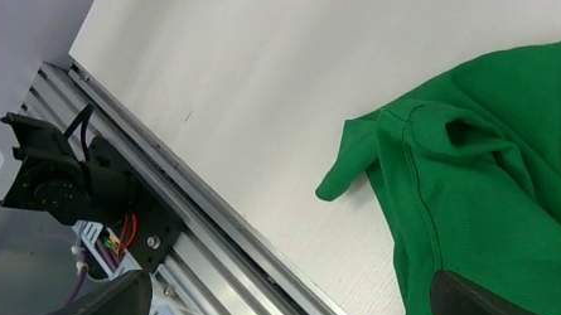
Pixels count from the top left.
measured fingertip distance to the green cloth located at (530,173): 23.7 cm.
